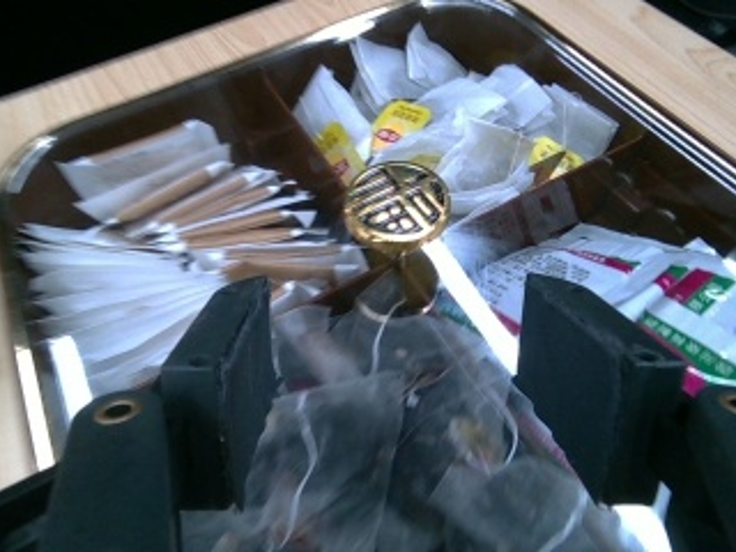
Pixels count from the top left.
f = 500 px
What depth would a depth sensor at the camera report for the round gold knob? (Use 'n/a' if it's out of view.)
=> 0.157 m
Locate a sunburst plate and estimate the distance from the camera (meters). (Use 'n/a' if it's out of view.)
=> n/a
